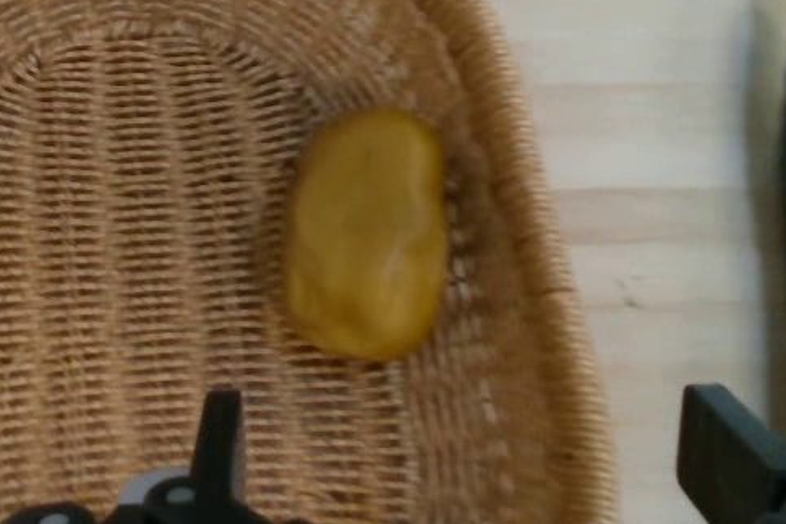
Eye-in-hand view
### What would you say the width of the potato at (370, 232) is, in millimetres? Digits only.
54

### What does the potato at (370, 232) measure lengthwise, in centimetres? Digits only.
8.8

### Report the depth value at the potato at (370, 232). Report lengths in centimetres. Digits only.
32.4

